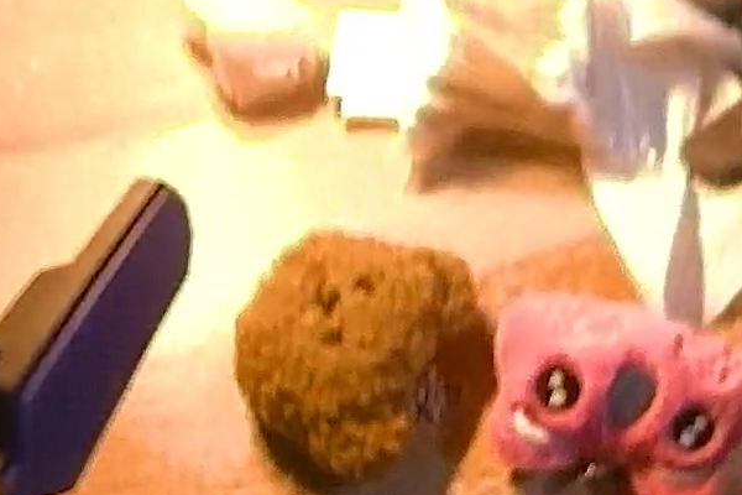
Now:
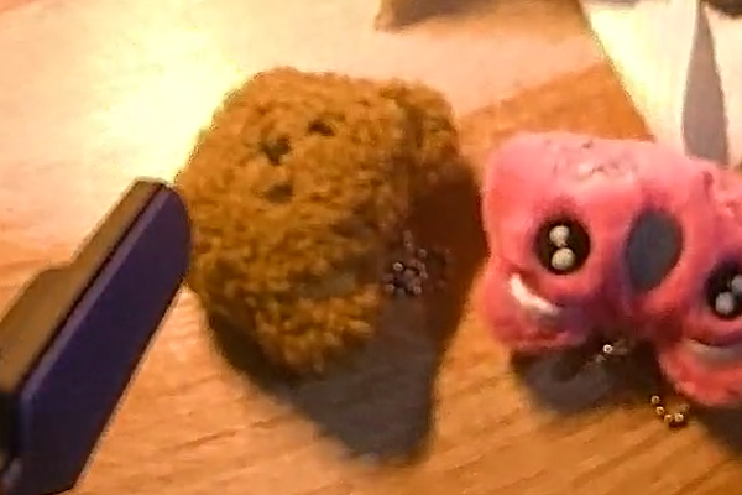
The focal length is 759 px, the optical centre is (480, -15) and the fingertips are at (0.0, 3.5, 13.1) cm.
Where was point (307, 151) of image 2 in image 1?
[354, 304]
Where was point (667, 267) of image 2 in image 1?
[641, 410]
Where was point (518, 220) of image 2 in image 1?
[523, 366]
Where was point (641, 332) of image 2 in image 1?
[617, 459]
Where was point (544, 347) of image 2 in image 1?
[538, 467]
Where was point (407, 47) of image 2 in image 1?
[432, 210]
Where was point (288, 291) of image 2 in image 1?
[337, 415]
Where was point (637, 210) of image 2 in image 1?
[619, 363]
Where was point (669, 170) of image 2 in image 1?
[649, 331]
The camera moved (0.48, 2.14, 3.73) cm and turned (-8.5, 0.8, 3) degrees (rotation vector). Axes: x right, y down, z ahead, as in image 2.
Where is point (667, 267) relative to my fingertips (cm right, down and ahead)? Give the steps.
Match in image 1: (641, 410)
Lens distortion: too large to triangulate
Depth by eye ≈ 14.4 cm
Right of the camera ≈ 3.8 cm
Down from the camera ≈ 5.8 cm
From the fingertips = (right, down, depth) - fingertips = (3.8, 5.8, 14.4) - (0.0, 3.5, 13.1) = (3.8, 2.3, 1.3) cm
Between the fingers? no
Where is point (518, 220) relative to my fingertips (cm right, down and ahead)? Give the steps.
Match in image 1: (523, 366)
Lens distortion: too large to triangulate
Depth by eye ≈ 15.3 cm
Right of the camera ≈ 0.8 cm
Down from the camera ≈ 4.9 cm
From the fingertips = (right, down, depth) - fingertips = (0.8, 4.9, 15.3) - (0.0, 3.5, 13.1) = (0.8, 1.4, 2.2) cm
Between the fingers? no
